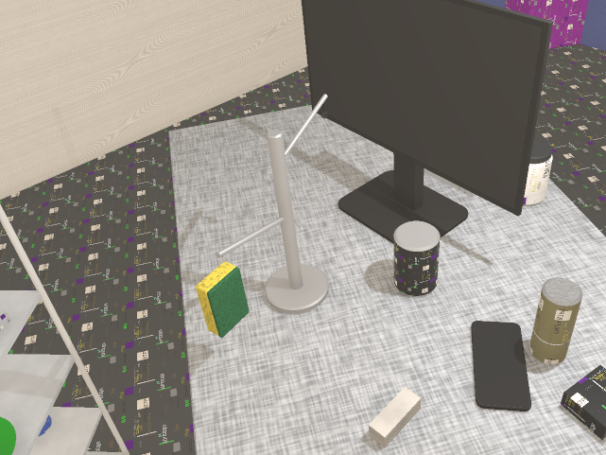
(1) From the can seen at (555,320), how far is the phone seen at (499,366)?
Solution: They're about 11.3 centimeters apart.
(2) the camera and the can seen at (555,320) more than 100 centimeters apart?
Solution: No.
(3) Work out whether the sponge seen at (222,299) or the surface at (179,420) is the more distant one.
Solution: The more distant is the surface at (179,420).
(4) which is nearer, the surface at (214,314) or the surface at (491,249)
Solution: The surface at (214,314) is closest.
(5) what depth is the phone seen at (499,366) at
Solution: I'd estimate 87.8 centimeters.
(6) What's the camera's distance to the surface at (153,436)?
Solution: It's roughly 193.0 centimeters from the lens.
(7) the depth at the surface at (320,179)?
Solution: The depth is 129.8 centimeters.
